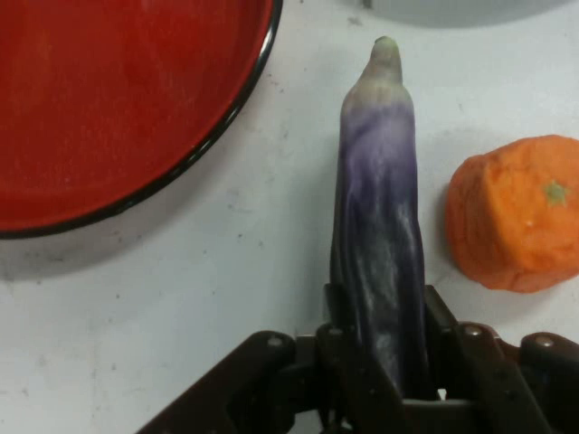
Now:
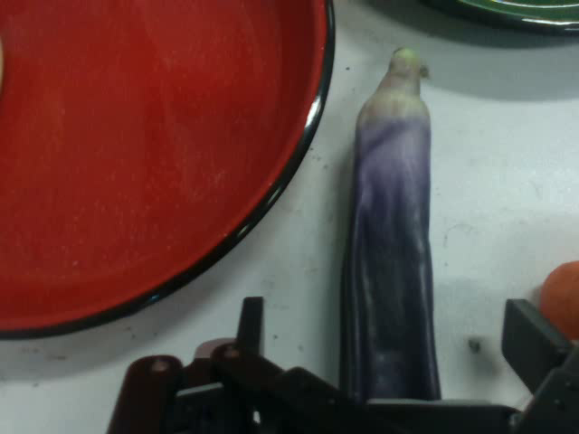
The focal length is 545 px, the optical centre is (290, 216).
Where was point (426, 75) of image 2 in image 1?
[369, 7]
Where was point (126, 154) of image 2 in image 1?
[106, 84]
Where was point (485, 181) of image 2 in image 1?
[418, 99]
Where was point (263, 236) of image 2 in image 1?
[229, 152]
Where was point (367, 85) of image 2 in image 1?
[318, 17]
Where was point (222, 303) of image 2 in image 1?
[195, 210]
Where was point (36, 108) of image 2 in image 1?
[25, 46]
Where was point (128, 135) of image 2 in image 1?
[107, 67]
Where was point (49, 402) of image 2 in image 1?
[51, 296]
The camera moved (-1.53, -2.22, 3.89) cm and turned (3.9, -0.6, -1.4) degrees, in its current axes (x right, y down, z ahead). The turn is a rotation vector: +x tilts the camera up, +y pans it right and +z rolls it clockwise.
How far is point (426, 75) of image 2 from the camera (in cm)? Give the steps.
In image 1: (369, 7)
Lens distortion: small
Corrected for the turn = (369, 7) rotated by (-3.9, 0.6, 1.4) degrees = (377, 50)
Shift in x = 377 - 426 = -49 px
Pixels from centre = 377 - 290 = 87 px
Depth = (focal length × move right - pixels from centre × move ahead) / shift = (545 × (-1.53) - 87 × 3.89) / (-49) = (-833.85 - 338.43) / (-49) = -1172.28 / (-49) = 23.9 cm
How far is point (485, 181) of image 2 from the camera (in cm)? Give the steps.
In image 1: (418, 99)
Lens distortion: small
Corrected for the turn = (418, 99) rotated by (-3.9, 0.6, 1.4) degrees = (425, 140)
Shift in x = 425 - 485 = -60 px
Pixels from centre = 425 - 290 = 135 px
Depth = (focal length × move right - pixels from centre × move ahead) / shift = (545 × (-1.53) - 135 × 3.89) / (-60) = (-833.85 - 525.15) / (-60) = -1359 / (-60) = 22.6 cm
